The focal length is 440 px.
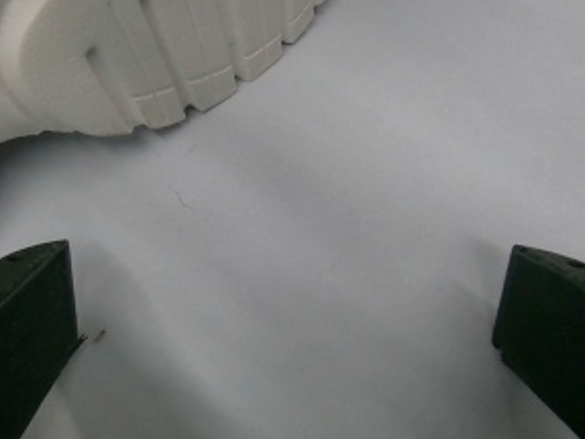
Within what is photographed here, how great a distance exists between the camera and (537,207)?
4.73 inches

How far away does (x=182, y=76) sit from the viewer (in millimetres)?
112

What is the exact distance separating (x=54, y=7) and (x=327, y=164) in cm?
7.3

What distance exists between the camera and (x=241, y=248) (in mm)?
109

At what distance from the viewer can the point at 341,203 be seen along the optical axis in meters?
0.117

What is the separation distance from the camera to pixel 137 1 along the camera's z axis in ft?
0.294

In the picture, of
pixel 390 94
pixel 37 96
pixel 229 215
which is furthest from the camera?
pixel 390 94

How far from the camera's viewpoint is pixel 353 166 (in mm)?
122

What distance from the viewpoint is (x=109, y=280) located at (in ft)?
0.337

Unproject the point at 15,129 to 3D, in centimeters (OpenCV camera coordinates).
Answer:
(-6.3, -2.0, 9.3)

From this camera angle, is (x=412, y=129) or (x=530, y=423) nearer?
(x=530, y=423)

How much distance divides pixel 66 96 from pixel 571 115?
0.134 metres

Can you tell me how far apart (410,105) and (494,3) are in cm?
5.3

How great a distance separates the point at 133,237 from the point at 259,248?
1.26 inches

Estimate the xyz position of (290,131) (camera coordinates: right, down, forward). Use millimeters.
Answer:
(-1, -25, 125)

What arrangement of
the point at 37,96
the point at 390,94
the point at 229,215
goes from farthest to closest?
1. the point at 390,94
2. the point at 229,215
3. the point at 37,96

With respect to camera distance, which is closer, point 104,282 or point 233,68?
point 104,282

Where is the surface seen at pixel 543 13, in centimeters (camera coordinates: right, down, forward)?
(7.9, -6.5, 15.1)

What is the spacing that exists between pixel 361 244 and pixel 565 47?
9.3cm

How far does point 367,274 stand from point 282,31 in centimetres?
7.6

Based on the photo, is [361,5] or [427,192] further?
[361,5]

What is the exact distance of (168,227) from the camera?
0.361ft

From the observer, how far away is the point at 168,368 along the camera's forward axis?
9.6 cm
